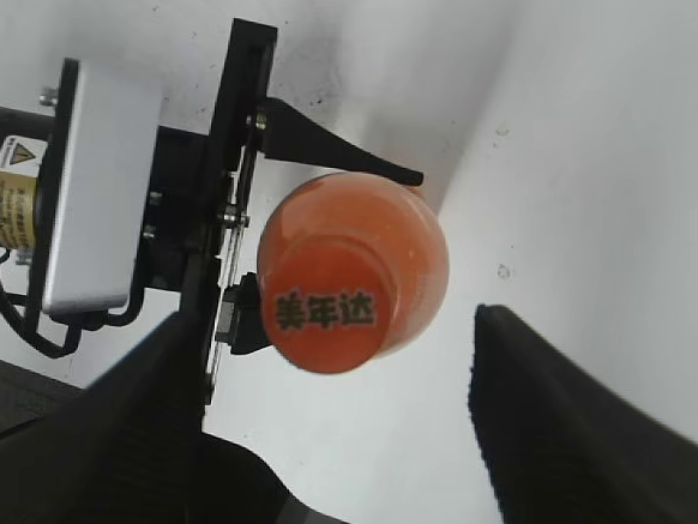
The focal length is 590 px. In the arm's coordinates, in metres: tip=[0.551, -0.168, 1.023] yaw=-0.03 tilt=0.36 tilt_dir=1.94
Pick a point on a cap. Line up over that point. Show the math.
Cap: pixel (326, 299)
Going straight down, the gripper lands at: (342, 346)
Gap right in the picture: about -0.003 m
Gap up in the picture: about 0.010 m
Picture right, in the arm's axes = (cos(yaw), sin(yaw)) = (cos(-0.03), sin(-0.03)) = (1.000, -0.030)
Picture up, in the arm's axes = (-sin(yaw), cos(yaw)) = (0.030, 1.000)
Move = gap right * picture right + gap up * picture up = -0.003 * (1.000, -0.030) + 0.010 * (0.030, 1.000) = (-0.003, 0.010) m
Goal = tip + move = (0.551, -0.168) + (-0.003, 0.010) = (0.548, -0.158) m
Length of the move = sqrt((-0.003)^2 + 0.010^2) = 0.010 m
Lined up before moving (within 0.02 m)? 0.010 < 0.02, so yes
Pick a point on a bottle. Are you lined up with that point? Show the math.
Bottle: pixel (354, 253)
Going straight down, the gripper lands at: (342, 346)
Gap right in the picture: about 0.002 m
Gap up in the picture: about 0.019 m
Picture right, in the arm's axes = (cos(yaw), sin(yaw)) = (cos(-0.03), sin(-0.03)) = (1.000, -0.030)
Picture up, in the arm's axes = (-sin(yaw), cos(yaw)) = (0.030, 1.000)
Move = gap right * picture right + gap up * picture up = 0.002 * (1.000, -0.030) + 0.019 * (0.030, 1.000) = (0.003, 0.019) m
Goal = tip + move = (0.551, -0.168) + (0.003, 0.019) = (0.554, -0.149) m
Length of the move = sqrt(0.003^2 + 0.019^2) = 0.019 m
Lined up (within 0.02 m)? 0.019 < 0.02, so yes
